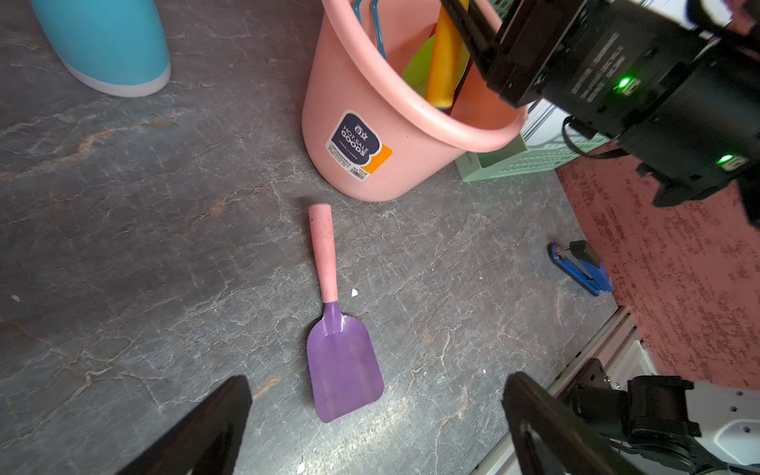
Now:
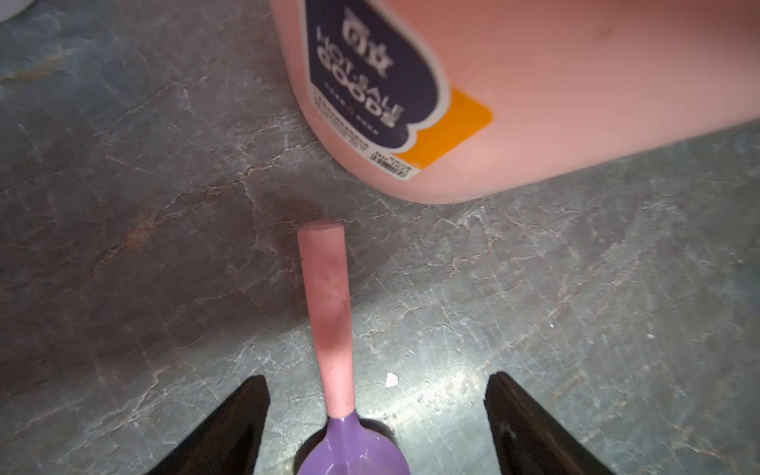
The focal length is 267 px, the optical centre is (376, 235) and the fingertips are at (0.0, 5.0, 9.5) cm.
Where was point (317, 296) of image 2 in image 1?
[320, 236]
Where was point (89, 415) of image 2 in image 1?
[188, 304]
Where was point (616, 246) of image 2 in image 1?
[460, 233]
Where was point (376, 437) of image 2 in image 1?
[350, 318]
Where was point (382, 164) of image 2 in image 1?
[354, 173]
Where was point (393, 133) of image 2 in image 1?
[363, 158]
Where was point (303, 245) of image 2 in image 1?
[312, 212]
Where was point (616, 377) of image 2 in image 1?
[467, 297]
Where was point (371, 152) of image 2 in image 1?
[350, 168]
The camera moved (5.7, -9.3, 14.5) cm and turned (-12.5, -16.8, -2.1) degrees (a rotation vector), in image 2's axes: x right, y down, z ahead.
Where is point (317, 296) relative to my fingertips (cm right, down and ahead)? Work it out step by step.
Match in image 1: (320, 236)
Lens distortion: small
With the camera's turn undone = (320, 236) rotated by (12.5, 16.8, 2.1) degrees = (400, 176)
Shift in y = 176 − 296 = -120 px
Pixels from centre = 176 − 235 = -59 px
Depth = (focal length × move down − pixels from centre × move ahead) ÷ shift = (267 × (-9.3) − (-59) × 14.5) ÷ (-120) = (-2483.1 − (-855.5)) ÷ (-120) = -1627.6 ÷ (-120) = 13.6 cm
Right of the camera ≈ -3.0 cm
Down from the camera ≈ 2.9 cm
From the fingertips = (right, down, depth) − fingertips = (-3.0, 2.9, 13.6) − (0.0, 5.0, 9.5) = (-3.0, -2.1, 4.1) cm
Between the fingers? no
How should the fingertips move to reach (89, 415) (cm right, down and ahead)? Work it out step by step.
Match in image 1: (188, 304)
Lens distortion: small
With the camera's turn undone = (188, 304) rotated by (12.5, 16.8, 2.1) degrees = (290, 234)
Shift in x = 290 − 89 = 201 px
Pixels from centre = 290 − 376 = -86 px
Depth = (focal length × move right − pixels from centre × move ahead) ÷ shift = (267 × 5.7 − (-86) × 14.5) ÷ 201 = (1521.9 − (-1247)) ÷ 201 = 2768.9 ÷ 201 = 13.8 cm
Right of the camera ≈ -14.9 cm
Down from the camera ≈ 8.8 cm
From the fingertips = (right, down, depth) − fingertips = (-14.9, 8.8, 13.8) − (0.0, 5.0, 9.5) = (-14.9, 3.8, 4.3) cm
Between the fingers? no
